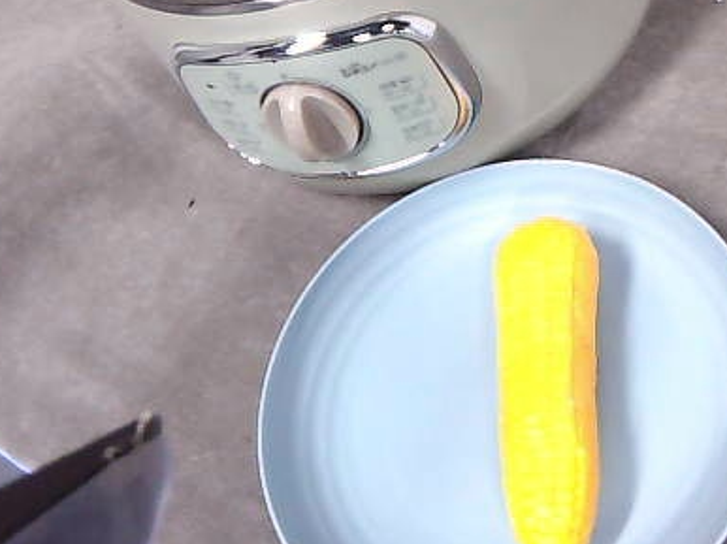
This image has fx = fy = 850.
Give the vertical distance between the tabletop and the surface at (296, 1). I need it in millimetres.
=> It's 128 millimetres up.
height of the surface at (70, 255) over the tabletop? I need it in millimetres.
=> It's 0 millimetres up.
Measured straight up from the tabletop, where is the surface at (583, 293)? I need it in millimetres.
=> Its height is 31 millimetres.
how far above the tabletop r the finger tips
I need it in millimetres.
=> I'd estimate 188 millimetres.
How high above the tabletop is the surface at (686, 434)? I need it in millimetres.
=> It's 0 millimetres up.
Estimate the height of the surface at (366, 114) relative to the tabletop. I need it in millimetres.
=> Its height is 78 millimetres.
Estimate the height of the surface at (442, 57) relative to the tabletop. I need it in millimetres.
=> Its height is 90 millimetres.
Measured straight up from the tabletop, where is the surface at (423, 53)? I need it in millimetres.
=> It's 96 millimetres up.
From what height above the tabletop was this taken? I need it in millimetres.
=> It's 311 millimetres up.
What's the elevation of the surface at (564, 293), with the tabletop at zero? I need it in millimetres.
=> It's 37 millimetres up.
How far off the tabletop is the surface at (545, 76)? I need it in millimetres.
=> It's 53 millimetres up.
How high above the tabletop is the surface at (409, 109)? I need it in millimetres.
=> It's 74 millimetres up.
